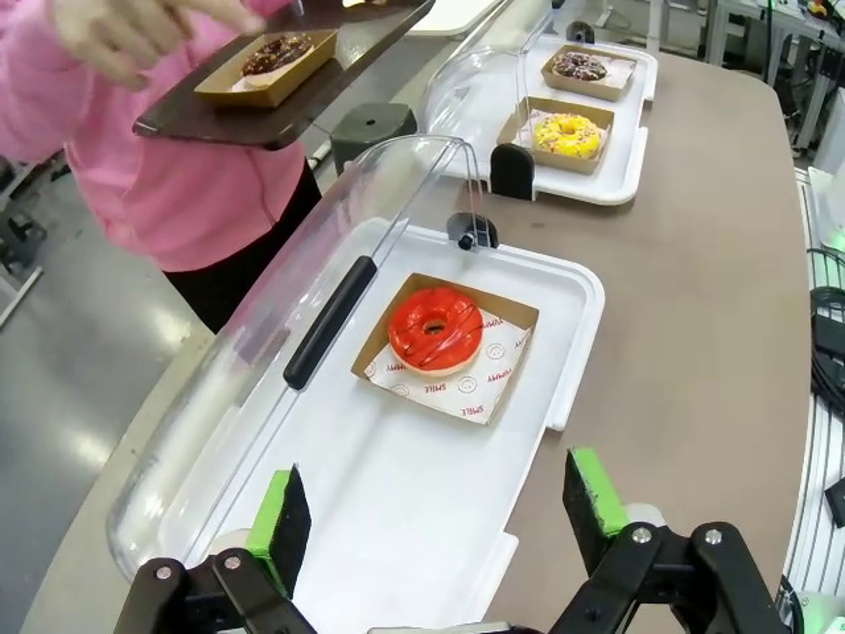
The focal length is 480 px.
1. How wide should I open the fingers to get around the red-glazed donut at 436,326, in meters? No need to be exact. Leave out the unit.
0.09
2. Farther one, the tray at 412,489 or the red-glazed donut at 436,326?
red-glazed donut
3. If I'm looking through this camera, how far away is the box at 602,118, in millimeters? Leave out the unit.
623
